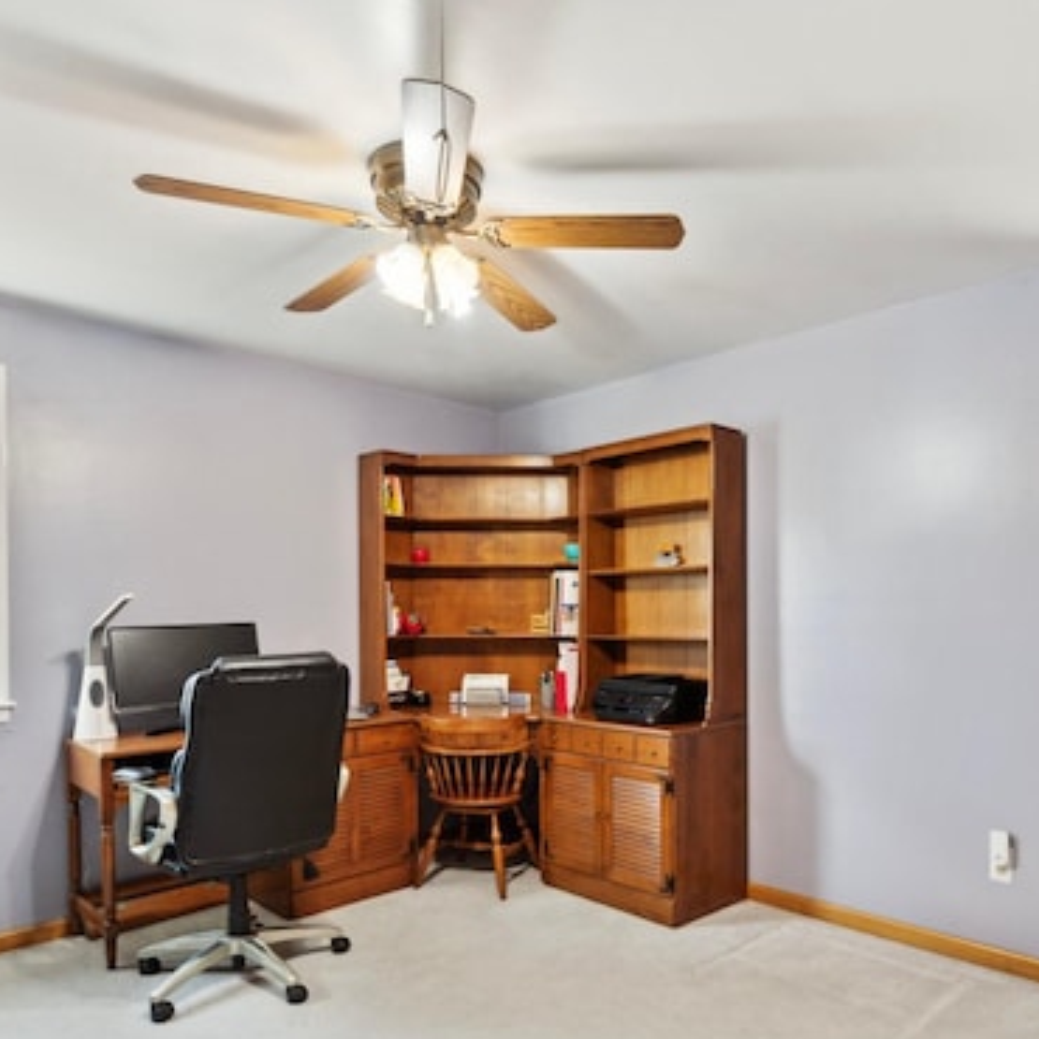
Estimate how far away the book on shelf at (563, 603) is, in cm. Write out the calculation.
Edge pixels: (565, 569), (565, 638)
Actual size ≈ 35.2 cm
Size in pixels = 638 - 569 = 69 px
Focal length ≈ 850 px
Distance from the camera = focal length × actual size / size in pixels = 850 × 35.2 / 69 = 433.6 cm
